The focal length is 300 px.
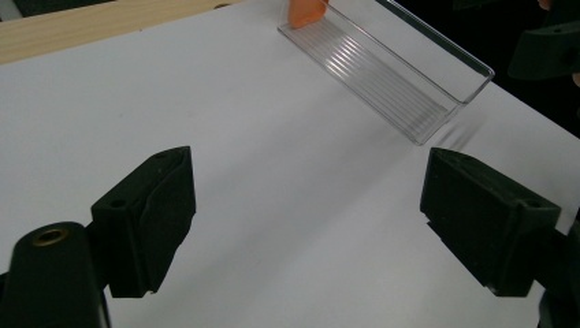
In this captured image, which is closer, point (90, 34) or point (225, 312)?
point (225, 312)

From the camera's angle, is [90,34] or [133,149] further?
[90,34]

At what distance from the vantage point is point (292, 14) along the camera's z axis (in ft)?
1.331

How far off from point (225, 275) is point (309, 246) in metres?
0.073

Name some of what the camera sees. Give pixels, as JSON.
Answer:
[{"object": "clear plastic tray", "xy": [390, 67]}]

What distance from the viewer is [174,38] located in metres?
0.358

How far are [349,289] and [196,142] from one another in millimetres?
190

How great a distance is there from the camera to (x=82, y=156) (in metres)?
0.251

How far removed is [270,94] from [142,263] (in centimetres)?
29.3

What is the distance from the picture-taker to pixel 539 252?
0.219 feet

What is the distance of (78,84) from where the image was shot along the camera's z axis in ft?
0.953

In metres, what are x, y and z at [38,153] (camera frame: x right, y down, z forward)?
(-0.208, -0.009, 0.244)

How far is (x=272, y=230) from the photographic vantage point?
254 millimetres

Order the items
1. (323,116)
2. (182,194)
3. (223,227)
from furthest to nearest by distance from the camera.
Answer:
(323,116)
(223,227)
(182,194)

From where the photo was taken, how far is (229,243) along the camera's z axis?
0.785 feet

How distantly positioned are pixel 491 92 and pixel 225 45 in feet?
1.322

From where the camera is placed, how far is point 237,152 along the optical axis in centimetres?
28.9

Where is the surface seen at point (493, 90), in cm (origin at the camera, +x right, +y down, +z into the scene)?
(31.6, -11.4, 45.8)
